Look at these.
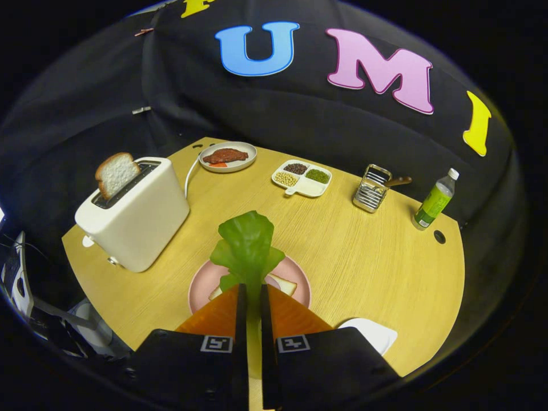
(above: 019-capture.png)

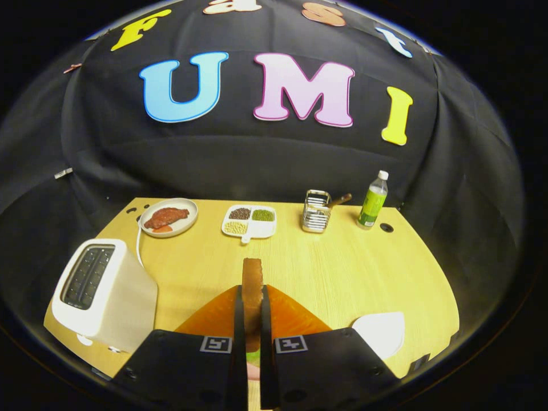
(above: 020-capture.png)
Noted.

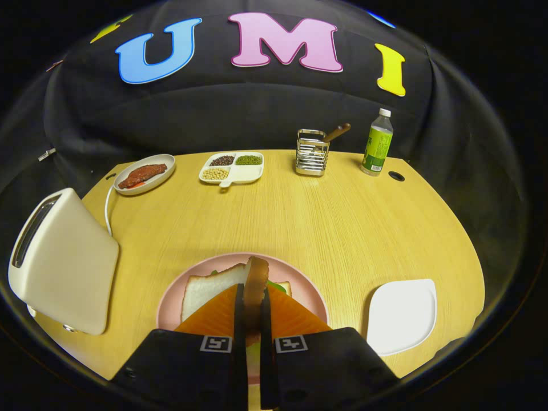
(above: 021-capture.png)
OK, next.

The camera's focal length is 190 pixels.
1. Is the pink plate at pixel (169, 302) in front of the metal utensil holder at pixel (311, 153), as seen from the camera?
yep
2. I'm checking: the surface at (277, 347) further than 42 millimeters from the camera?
yep
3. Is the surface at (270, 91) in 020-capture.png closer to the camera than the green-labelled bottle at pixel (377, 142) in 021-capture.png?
nope
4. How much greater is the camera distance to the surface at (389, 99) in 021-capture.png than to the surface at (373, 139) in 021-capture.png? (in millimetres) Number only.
83
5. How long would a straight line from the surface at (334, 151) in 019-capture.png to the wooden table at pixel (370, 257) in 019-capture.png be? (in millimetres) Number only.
430
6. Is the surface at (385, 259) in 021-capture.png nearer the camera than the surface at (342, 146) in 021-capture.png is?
yep
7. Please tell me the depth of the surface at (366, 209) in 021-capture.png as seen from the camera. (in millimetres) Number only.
352
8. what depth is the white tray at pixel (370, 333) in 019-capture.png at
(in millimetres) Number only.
215
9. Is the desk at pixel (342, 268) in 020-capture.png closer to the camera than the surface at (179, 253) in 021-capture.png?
nope
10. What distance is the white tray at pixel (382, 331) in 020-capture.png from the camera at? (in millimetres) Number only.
242
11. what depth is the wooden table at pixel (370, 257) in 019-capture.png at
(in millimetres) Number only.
346
